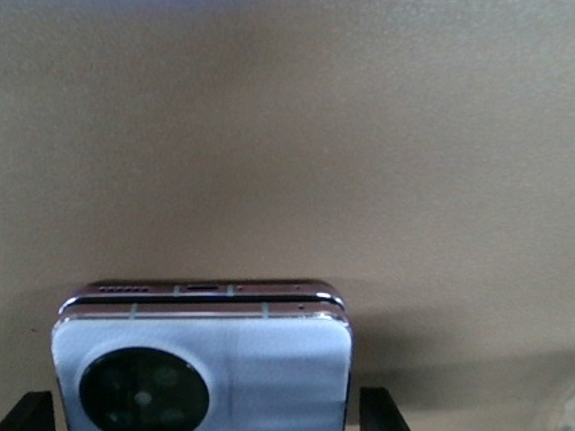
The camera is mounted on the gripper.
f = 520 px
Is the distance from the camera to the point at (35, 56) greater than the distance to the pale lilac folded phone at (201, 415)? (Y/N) N
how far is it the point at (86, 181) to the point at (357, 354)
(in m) about 0.086 meters
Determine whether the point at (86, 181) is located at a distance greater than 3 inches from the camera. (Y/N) Y
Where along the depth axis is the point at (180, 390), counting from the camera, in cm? about 12.9 centimeters
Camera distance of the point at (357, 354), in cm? about 14.7 centimeters
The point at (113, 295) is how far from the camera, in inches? about 5.0 inches
